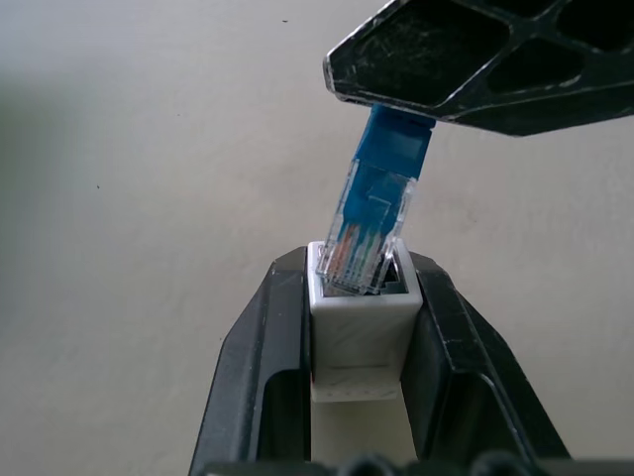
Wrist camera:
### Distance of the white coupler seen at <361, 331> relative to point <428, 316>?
13 mm

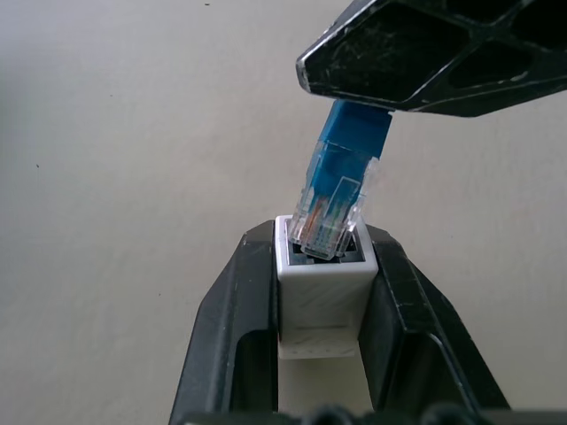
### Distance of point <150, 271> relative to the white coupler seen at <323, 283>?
54 mm

